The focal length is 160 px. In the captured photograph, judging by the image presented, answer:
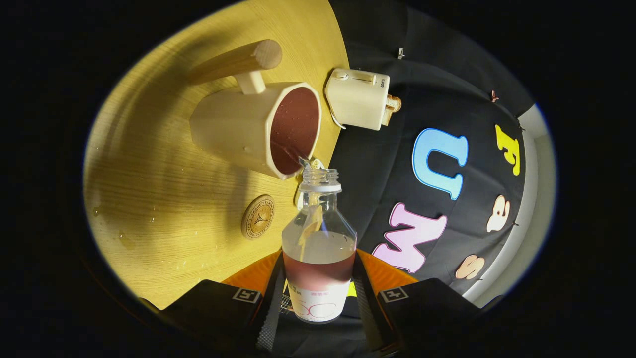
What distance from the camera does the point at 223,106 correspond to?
7.6cm

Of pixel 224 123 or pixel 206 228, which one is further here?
pixel 206 228

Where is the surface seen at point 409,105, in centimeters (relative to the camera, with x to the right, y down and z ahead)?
(41.7, -44.3, 61.3)

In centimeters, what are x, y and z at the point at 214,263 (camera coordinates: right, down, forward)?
(-14.0, 11.5, 15.2)

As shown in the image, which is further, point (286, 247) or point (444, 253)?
point (444, 253)

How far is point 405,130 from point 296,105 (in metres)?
0.665

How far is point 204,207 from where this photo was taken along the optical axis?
0.450 feet

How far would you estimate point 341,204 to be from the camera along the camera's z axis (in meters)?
0.661

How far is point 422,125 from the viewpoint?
0.599 metres

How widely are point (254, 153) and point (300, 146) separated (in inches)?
2.47

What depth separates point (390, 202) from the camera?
2.040 ft

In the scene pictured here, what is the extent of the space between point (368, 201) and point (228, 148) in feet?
2.011

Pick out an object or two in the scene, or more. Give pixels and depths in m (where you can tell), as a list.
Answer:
- round wooden coaster (259, 217): 0.233 m
- clear bottle (318, 248)
- wooden table (159, 189)
- cream toaster (358, 98): 0.341 m
- cream cup (248, 131): 0.071 m

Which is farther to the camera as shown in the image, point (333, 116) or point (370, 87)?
point (333, 116)

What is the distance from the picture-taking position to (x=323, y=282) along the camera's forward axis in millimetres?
99

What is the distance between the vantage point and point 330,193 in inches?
4.16

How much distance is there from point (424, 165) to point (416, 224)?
294mm

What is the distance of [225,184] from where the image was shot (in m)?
0.164
